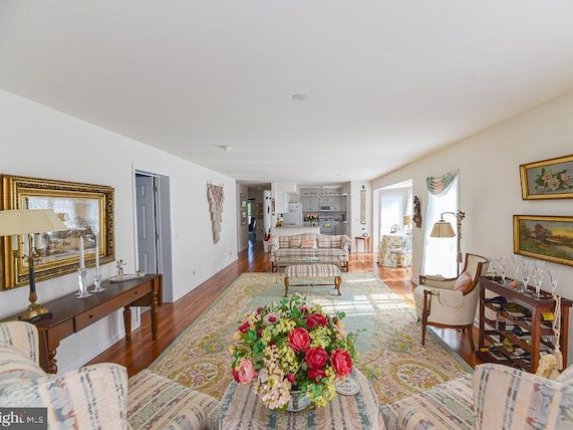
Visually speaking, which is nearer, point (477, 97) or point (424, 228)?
point (477, 97)

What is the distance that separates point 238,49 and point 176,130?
6.19ft

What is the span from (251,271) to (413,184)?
4238mm

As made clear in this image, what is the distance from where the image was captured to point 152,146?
4005 millimetres

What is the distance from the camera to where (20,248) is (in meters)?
2.16

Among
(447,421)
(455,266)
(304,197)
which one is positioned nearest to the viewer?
(447,421)

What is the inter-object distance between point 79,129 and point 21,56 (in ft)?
4.14

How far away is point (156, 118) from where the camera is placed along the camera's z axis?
2.76 meters

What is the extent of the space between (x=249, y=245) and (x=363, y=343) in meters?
8.22

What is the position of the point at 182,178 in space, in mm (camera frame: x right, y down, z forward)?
(-1897, -671, 5039)

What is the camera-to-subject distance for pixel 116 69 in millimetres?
1808

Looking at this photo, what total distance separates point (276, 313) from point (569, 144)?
2.73 meters

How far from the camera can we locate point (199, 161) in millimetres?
5255

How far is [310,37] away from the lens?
4.75ft

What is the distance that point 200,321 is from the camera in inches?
148

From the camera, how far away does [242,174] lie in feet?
24.3

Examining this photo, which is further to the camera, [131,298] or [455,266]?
[455,266]

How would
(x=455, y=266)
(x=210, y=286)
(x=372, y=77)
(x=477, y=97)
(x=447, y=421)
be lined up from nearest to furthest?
(x=447, y=421)
(x=372, y=77)
(x=477, y=97)
(x=455, y=266)
(x=210, y=286)

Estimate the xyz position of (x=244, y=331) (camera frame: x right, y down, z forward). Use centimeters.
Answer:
(-22, 61, 144)

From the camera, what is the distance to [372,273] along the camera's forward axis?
20.1ft

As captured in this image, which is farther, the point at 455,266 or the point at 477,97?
the point at 455,266

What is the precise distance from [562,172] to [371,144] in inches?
83.1

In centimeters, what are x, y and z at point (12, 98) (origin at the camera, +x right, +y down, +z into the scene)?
(-212, -90, 220)
